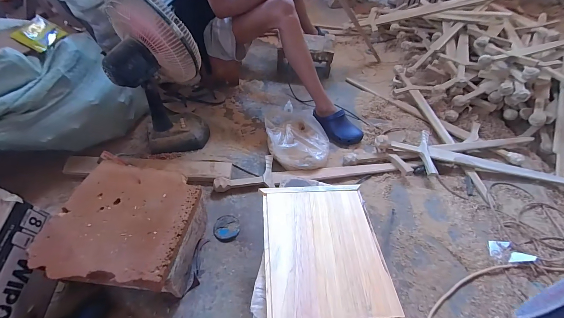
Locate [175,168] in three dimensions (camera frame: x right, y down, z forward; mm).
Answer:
(-406, 35, 957)

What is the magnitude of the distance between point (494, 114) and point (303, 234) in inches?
51.77

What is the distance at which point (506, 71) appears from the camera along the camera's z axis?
49.01 inches

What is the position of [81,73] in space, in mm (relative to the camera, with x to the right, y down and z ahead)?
(-712, -303, 880)

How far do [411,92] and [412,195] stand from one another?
0.654m

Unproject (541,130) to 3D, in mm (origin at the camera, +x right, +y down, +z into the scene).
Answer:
(1261, -140, 1251)

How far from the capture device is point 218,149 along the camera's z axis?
1.087 m

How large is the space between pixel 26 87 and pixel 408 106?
1579mm

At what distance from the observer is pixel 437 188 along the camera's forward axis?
1013 mm

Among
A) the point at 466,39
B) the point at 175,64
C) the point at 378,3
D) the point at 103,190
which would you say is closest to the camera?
the point at 103,190

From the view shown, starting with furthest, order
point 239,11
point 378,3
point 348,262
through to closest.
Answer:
point 378,3 → point 239,11 → point 348,262

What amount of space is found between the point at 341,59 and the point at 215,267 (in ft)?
4.537

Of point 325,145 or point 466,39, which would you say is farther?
point 466,39

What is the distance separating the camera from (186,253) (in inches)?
27.53

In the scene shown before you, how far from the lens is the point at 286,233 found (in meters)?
0.626

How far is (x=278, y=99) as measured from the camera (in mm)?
1347

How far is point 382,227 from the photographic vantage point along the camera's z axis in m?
0.884

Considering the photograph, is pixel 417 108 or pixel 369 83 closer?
pixel 417 108

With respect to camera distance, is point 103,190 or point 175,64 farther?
point 175,64

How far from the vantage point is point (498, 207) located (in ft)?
3.144

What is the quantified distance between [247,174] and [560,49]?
1.812 meters

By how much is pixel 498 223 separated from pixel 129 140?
1.465 m

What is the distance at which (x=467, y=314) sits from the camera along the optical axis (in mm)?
725
